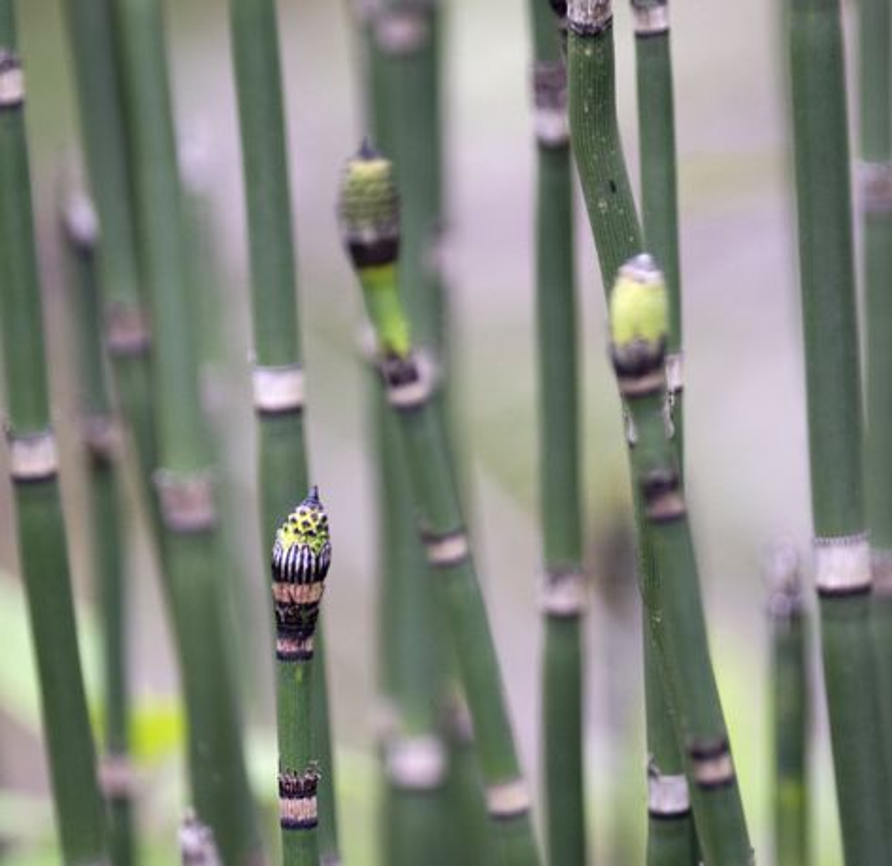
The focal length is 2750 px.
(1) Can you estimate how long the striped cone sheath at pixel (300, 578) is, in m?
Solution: 0.024
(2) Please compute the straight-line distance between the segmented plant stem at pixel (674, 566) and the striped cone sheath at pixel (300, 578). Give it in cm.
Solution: 5.3
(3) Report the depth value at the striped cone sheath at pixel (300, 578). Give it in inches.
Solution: 15.3
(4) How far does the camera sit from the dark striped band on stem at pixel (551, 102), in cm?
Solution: 49.4
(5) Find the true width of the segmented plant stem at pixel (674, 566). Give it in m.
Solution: 0.007
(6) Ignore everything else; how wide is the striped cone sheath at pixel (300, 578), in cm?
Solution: 0.7
